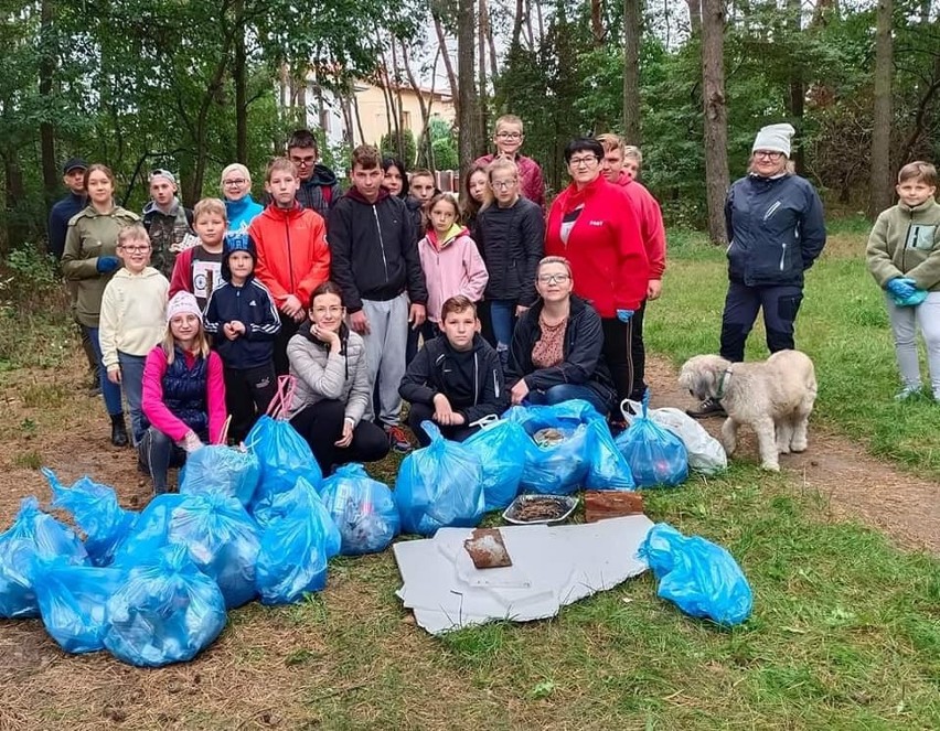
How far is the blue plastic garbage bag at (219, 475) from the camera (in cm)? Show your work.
Endpoints: (183, 466), (258, 482)
Actual size ≈ 33.8 cm
Apparent size = √((258 − 183)² + (482 − 466)²) = 77 px
Focal length ≈ 800 px
Distance = focal length × actual size ÷ apparent size = 800 × 33.8 ÷ 77 = 351.2 cm
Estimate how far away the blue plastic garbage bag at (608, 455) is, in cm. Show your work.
Endpoints: (603, 417), (603, 490)
Actual size ≈ 36.8 cm
Apparent size = 490 − 417 = 73 px
Distance = focal length × actual size ÷ apparent size = 800 × 36.8 ÷ 73 = 403.3 cm
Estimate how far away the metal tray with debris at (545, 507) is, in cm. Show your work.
Endpoints: (504, 510), (575, 510)
Actual size ≈ 34.6 cm
Apparent size = 575 − 504 = 71 px
Distance = focal length × actual size ÷ apparent size = 800 × 34.6 ÷ 71 = 389.9 cm
